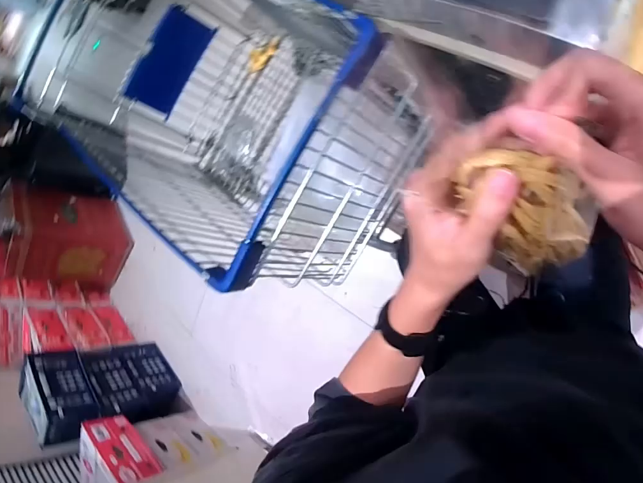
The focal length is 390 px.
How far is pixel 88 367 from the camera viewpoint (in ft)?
4.553

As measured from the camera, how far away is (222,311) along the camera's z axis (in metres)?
1.624

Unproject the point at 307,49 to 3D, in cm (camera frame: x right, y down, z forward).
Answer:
(-5.4, -48.1, 91.7)

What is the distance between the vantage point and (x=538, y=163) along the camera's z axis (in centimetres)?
21.2

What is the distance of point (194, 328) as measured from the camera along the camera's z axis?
67.52 inches

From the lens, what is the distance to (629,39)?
31.2 centimetres

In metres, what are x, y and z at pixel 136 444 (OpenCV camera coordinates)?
(-0.728, 0.756, 1.206)

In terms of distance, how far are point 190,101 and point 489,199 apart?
95.4 centimetres

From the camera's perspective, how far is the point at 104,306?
1985 mm

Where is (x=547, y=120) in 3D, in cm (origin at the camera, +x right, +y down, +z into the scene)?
(11.4, -6.1, 17.0)

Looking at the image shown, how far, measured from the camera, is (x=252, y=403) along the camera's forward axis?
1.565m

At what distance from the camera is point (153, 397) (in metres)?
1.557

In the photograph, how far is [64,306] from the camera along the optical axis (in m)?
1.698

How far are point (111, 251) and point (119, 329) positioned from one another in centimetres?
41.4
